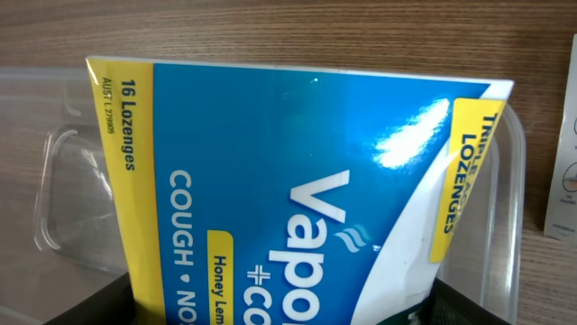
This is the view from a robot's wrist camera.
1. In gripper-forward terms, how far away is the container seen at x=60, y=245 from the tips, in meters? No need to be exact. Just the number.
0.12
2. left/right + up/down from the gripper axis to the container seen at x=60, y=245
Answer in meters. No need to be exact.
0.19 to the left, then 0.09 down
